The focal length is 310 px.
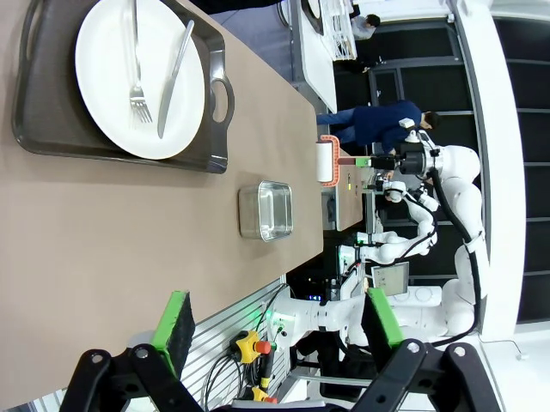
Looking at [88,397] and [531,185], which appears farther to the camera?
[531,185]

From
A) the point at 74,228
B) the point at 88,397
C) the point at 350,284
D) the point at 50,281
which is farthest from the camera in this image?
the point at 350,284

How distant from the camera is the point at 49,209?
0.274 m

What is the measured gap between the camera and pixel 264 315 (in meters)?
1.052

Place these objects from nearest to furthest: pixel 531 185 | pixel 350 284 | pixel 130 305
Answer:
pixel 130 305
pixel 350 284
pixel 531 185

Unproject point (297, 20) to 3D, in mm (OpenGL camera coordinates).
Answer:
(103, 834, -1188)

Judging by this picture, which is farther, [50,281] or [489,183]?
[489,183]

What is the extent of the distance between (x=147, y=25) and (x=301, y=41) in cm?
98.4

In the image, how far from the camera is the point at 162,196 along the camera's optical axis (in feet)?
1.461

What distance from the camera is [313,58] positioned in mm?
1324

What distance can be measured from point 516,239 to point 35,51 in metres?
4.732

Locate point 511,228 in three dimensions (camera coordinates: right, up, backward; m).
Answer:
(3.204, -0.241, -3.350)

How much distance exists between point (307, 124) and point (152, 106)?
79.0 cm

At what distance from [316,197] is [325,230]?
3.072ft

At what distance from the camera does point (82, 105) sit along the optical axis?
0.305 metres

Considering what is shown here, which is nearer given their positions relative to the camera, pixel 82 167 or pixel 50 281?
pixel 50 281

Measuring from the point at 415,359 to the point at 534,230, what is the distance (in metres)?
4.756

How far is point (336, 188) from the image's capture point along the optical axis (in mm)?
2030

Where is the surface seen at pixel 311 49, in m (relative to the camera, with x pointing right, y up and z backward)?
(0.173, 0.749, -1.309)

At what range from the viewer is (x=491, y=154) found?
3415mm

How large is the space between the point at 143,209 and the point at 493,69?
474.5cm

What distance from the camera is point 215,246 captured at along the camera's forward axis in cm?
56.8

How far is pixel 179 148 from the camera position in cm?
44.8
